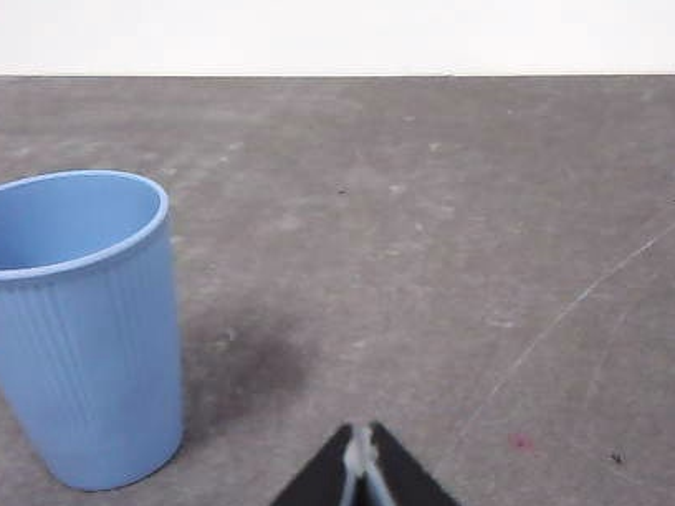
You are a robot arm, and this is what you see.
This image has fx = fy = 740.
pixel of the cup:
(68, 331)
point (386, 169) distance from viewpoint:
21.8 inches
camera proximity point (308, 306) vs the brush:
no brush in view
